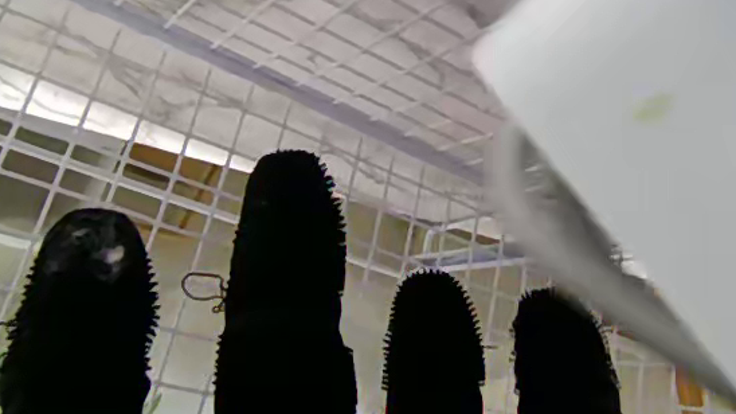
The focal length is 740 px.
Which one is more distant from the lens: the point at [341, 62] or the point at [263, 143]?
A. the point at [263, 143]
B. the point at [341, 62]
=> A
Estimate how far from the lens the point at [43, 71] is.
A. 13.4 inches
B. 9.2 inches
=> A
Find which of the point at [370, 27] and the point at [44, 313] lies farther from the camera.
A. the point at [370, 27]
B. the point at [44, 313]
=> A
Need depth of the point at [368, 148] from the camera.
A. 21.1 inches
B. 13.4 inches
=> B
How much distance lies between the point at [370, 27] and the point at [263, 143], point to point?
A. 2.6 inches
B. 5.7 inches
=> B
what is distance of the point at [53, 273] to the camera
A. 2.1 inches
B. 4.0 inches
=> B
